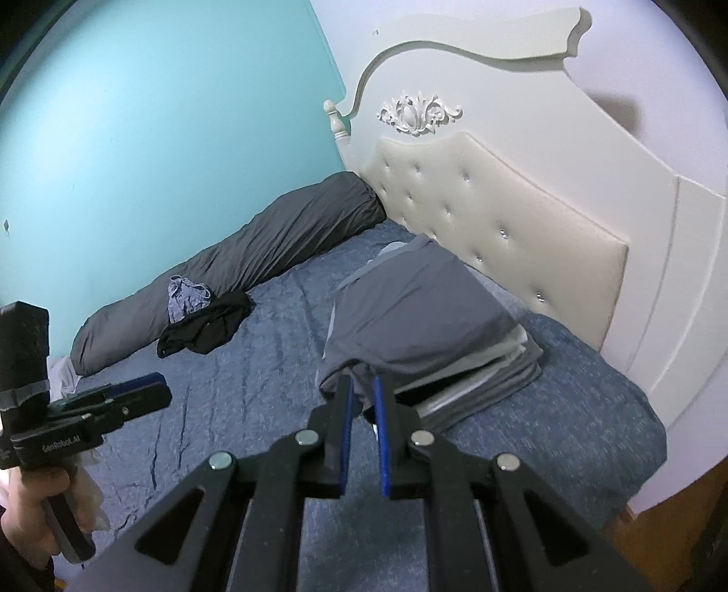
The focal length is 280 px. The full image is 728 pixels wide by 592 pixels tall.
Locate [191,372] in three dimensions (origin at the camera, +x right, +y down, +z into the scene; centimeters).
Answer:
(-54.1, 18.3, 75.1)

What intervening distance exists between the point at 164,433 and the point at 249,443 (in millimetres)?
317

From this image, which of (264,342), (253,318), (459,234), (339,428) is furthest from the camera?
(253,318)

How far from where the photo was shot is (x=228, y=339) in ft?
2.713

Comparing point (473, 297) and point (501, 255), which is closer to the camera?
point (473, 297)

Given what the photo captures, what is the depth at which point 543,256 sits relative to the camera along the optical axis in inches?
15.48

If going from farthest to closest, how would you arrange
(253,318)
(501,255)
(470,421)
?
(253,318)
(501,255)
(470,421)

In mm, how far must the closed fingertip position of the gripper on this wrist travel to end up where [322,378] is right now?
167

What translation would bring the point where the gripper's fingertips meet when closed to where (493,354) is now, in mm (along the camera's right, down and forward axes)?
(157, 13, 189)

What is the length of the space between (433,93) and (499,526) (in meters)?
0.631

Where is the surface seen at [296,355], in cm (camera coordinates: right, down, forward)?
(-16.6, 10.0, 67.0)

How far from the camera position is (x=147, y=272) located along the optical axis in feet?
3.757

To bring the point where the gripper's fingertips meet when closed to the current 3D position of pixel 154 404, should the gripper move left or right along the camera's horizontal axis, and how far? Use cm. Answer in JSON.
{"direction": "left", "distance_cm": 14.8}

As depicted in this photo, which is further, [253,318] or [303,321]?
[253,318]

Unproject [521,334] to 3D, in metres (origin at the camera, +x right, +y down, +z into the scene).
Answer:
(0.196, 0.025, 0.314)

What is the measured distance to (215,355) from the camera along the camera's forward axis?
2.574 feet

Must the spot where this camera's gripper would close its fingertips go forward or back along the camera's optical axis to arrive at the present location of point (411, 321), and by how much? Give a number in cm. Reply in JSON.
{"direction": "forward", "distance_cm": 18.7}

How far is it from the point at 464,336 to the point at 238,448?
19.59 inches

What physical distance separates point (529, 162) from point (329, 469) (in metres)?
0.466

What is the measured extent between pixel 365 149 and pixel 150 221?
1077 millimetres

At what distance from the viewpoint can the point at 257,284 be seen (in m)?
1.033

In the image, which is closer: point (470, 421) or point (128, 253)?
point (470, 421)

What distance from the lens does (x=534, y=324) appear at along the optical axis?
1.423 feet

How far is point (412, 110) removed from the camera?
1.718ft

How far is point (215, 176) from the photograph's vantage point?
41.82 inches

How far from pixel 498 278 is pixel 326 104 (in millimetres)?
1081

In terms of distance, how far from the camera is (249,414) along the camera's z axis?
1.846 feet
